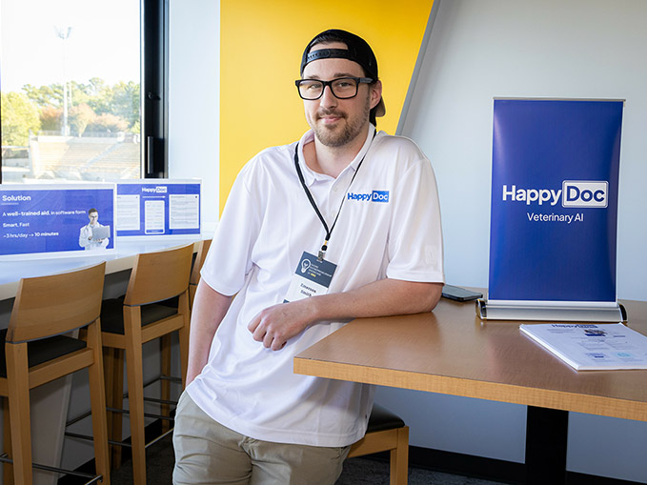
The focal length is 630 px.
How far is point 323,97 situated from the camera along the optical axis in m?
1.71

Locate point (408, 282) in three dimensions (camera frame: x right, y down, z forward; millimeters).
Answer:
(212, 100, 1570)

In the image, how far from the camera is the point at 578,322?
146cm

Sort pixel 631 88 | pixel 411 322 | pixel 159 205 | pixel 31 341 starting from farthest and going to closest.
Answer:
1. pixel 159 205
2. pixel 631 88
3. pixel 31 341
4. pixel 411 322

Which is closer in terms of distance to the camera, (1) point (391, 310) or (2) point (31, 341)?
(1) point (391, 310)

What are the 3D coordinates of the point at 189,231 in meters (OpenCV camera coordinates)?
(-0.77, -0.07, 3.59)

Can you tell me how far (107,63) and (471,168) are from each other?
7.28ft

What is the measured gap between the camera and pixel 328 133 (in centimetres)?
171

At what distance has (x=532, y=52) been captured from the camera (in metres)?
2.99

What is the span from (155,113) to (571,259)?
3.24 meters

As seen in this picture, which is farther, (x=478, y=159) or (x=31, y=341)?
(x=478, y=159)

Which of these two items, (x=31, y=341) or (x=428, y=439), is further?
(x=428, y=439)

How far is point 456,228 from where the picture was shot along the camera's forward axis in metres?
3.17

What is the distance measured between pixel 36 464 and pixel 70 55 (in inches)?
84.5

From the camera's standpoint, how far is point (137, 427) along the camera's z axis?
2718mm

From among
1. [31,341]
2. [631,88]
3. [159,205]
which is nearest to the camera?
[31,341]

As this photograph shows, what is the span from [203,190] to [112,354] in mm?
1296

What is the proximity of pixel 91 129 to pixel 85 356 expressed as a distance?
1.73 metres

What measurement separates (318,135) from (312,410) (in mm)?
730

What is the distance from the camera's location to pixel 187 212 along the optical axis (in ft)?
11.7

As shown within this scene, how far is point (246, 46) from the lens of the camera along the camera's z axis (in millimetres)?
3648

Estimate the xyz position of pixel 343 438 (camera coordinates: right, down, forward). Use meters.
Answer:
(0.05, 0.48, 1.55)

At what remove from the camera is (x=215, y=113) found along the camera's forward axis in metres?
3.94
